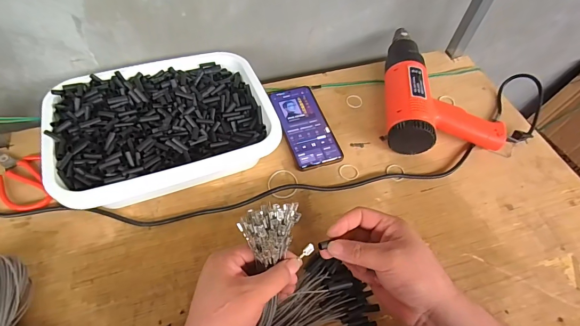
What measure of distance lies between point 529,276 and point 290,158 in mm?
364

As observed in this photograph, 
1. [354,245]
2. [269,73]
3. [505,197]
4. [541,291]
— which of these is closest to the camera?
[354,245]

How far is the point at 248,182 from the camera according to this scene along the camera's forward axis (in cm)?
51.3

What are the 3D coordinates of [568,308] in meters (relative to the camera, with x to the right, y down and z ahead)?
(0.352, 0.185, 0.432)

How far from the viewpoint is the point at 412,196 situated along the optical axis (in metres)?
0.511

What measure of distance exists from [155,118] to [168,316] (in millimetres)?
259

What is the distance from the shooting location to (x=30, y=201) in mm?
480

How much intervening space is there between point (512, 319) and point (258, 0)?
59.1 centimetres

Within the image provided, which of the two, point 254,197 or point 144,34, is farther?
point 144,34

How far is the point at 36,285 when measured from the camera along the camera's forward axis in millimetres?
415

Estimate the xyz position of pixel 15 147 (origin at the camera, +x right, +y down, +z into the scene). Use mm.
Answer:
(-417, -23, 519)

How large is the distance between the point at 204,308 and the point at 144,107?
0.295 metres

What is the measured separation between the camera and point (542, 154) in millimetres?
570

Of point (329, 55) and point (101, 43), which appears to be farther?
point (329, 55)

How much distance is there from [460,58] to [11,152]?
2.722ft

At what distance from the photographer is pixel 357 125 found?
0.588m

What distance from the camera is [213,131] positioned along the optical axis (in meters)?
0.490

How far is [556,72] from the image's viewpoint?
3.646 ft

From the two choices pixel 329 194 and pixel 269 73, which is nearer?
pixel 329 194

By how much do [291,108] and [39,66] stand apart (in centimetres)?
40.1

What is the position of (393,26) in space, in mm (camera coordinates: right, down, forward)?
(217, -284, 713)

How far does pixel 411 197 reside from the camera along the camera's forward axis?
1.673 ft

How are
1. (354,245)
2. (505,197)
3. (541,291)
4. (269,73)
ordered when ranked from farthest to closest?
(269,73) → (505,197) → (541,291) → (354,245)
